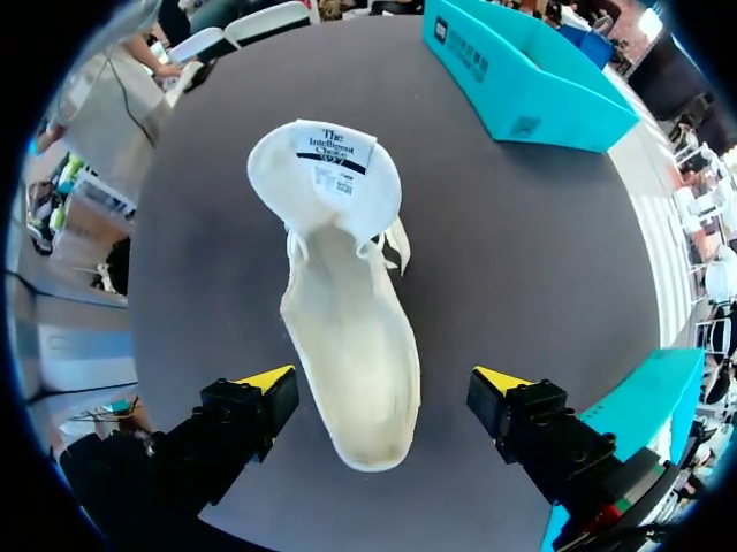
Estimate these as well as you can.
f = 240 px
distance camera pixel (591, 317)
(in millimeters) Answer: 241mm
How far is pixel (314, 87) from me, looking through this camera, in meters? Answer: 0.298m
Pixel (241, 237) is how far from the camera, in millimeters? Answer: 256mm
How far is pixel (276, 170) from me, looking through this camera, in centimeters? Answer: 10.1cm
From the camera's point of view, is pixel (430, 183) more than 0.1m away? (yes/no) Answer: Yes
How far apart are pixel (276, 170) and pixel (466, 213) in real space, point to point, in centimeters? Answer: 21.9cm
